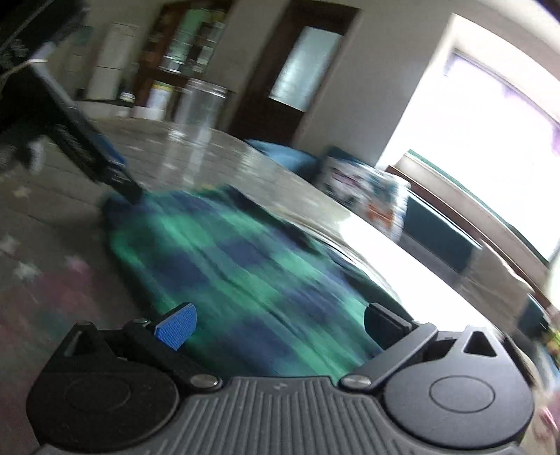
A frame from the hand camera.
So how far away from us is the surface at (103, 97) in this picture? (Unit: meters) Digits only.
3.32
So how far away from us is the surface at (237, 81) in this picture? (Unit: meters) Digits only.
2.46
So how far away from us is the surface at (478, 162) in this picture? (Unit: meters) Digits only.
1.97
